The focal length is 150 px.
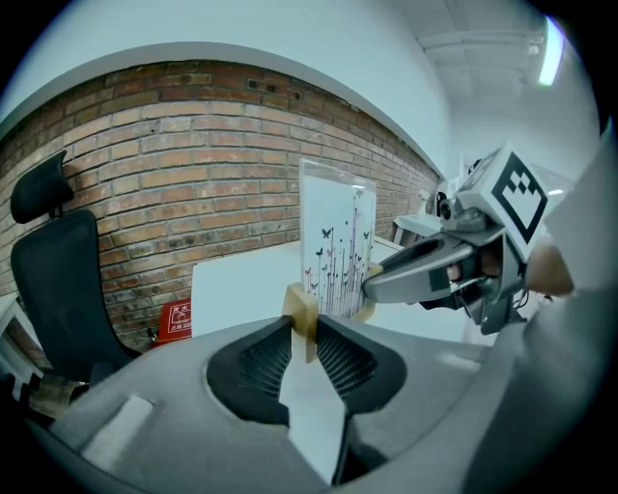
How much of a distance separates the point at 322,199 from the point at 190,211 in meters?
0.548

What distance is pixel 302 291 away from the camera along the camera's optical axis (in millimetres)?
107

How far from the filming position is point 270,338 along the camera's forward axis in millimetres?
83

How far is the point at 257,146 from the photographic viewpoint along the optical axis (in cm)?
47.3

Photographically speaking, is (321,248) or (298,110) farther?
(298,110)

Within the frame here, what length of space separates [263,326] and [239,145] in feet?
1.920

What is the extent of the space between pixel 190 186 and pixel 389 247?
2.677 feet

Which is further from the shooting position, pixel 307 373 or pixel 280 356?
pixel 307 373

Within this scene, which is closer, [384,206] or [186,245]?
[186,245]

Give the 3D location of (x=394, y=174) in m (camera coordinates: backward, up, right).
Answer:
(-1.054, 0.601, 0.730)

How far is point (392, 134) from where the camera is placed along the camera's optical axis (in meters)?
0.871

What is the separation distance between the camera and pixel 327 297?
0.118m

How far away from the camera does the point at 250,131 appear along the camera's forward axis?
1.436 feet

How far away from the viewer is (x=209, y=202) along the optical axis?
1.494ft

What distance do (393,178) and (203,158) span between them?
1303 mm

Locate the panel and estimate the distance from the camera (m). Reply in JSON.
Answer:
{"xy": [334, 254], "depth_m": 0.112}

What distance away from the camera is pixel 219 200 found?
475 millimetres

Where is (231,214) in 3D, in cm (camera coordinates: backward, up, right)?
(-51.8, 11.8, -29.4)
